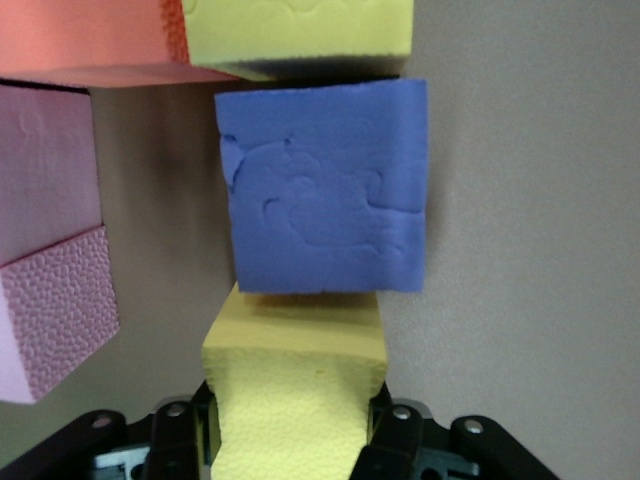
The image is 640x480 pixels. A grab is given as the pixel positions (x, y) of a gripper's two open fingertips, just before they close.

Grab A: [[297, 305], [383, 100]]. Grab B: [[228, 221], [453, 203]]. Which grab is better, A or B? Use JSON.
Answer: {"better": "B", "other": "finger_hits_object"}

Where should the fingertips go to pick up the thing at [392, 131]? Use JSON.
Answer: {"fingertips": [[317, 47], [338, 294]]}

